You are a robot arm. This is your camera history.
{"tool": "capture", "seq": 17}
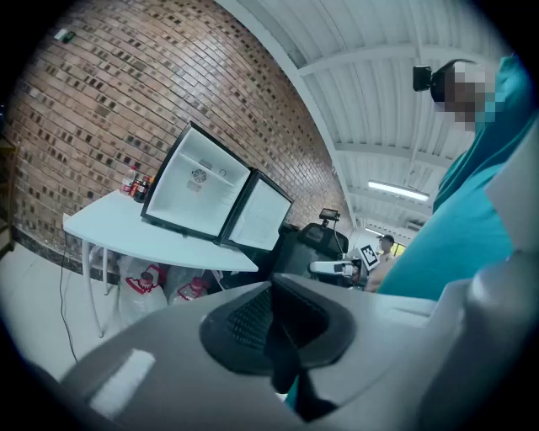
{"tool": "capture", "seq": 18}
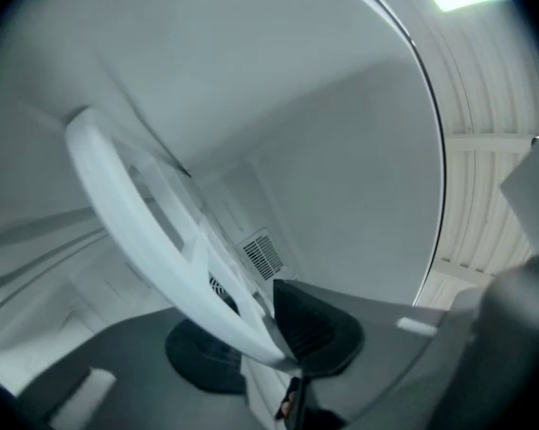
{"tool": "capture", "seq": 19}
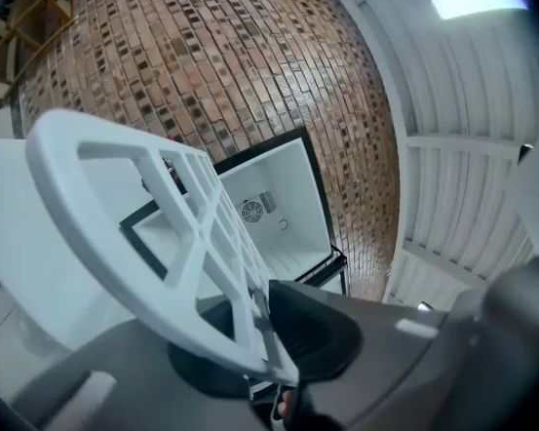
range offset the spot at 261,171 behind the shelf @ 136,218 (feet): 0.9
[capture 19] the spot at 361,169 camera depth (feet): 2.9
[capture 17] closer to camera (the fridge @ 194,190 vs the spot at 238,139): fridge @ 194,190
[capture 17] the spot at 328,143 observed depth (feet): 6.0
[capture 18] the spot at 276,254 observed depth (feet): 0.8
